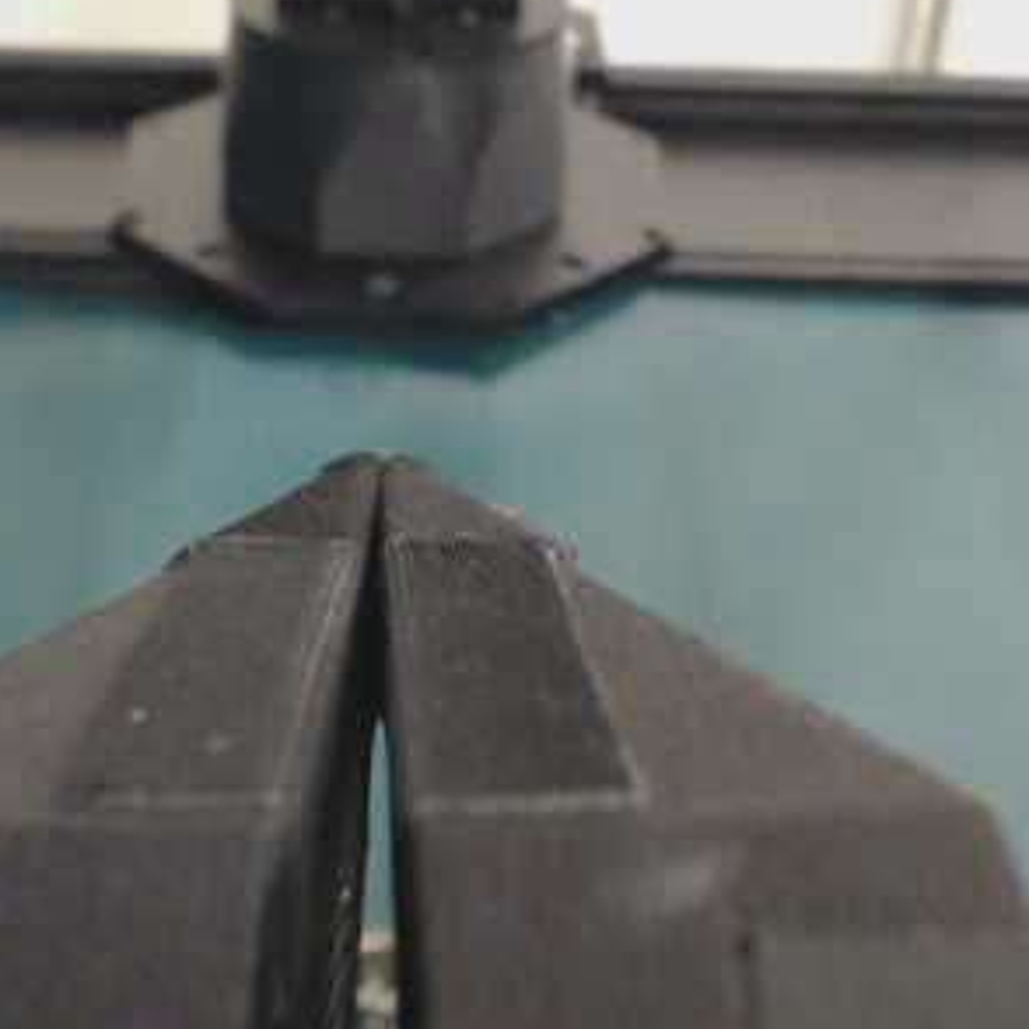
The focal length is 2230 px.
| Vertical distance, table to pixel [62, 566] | 0 mm |
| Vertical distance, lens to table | 379 mm |
